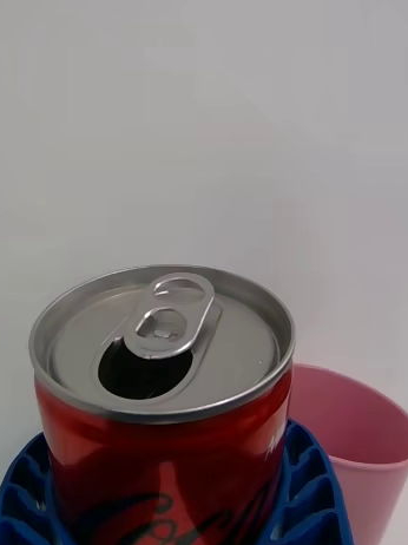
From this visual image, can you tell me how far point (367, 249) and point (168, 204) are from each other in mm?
289

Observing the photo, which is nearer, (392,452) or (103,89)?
(103,89)

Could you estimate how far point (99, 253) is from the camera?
33.1 cm

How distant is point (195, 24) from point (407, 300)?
0.479 metres

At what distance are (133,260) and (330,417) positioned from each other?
0.300 meters

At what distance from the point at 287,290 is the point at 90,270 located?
223 mm

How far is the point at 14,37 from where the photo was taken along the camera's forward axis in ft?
0.839

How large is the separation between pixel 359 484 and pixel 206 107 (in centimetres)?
31.1

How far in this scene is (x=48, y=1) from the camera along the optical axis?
0.262m

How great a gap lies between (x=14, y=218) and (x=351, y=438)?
0.407 m

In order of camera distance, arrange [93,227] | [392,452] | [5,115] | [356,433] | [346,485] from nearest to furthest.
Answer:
[5,115], [93,227], [346,485], [392,452], [356,433]

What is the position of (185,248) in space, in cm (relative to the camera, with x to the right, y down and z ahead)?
(-1.5, -2.0, 37.8)

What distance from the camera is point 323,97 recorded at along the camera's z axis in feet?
1.395

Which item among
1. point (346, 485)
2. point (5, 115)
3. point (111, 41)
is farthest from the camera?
point (346, 485)

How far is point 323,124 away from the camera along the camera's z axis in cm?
43.6

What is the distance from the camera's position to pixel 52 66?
0.273 m

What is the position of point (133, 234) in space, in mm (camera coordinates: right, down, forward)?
(-53, -29, 344)

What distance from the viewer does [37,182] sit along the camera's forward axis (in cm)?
28.8

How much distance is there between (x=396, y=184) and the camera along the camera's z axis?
53.9cm

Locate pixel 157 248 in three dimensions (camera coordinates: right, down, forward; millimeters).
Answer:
(-37, -19, 362)

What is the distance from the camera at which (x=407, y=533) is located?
0.608 meters

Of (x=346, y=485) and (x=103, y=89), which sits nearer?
(x=103, y=89)

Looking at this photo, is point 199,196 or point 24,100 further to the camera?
point 199,196
